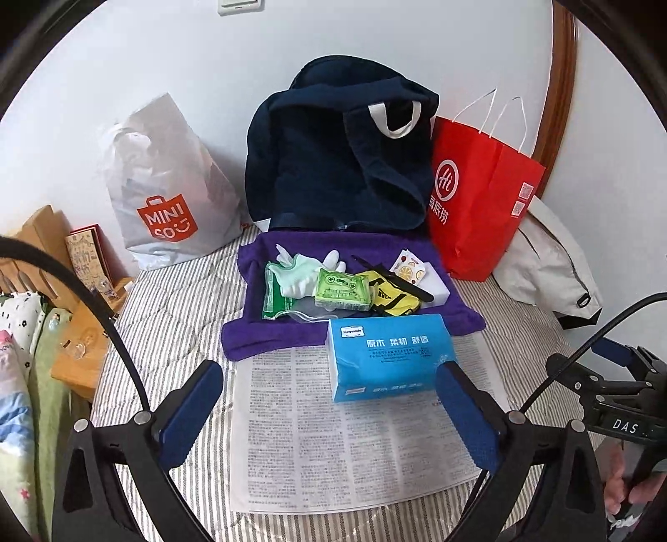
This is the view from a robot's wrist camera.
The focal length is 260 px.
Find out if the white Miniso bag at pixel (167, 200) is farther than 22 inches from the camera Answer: No.
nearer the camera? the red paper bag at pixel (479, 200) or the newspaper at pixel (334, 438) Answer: The newspaper.
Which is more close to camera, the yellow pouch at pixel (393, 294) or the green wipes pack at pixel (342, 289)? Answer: The green wipes pack.
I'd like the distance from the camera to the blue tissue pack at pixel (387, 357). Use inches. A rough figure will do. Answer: About 11 inches.
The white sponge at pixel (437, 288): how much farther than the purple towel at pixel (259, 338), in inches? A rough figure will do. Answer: About 3 inches.
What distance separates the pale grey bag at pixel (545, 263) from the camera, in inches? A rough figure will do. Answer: About 14 inches.
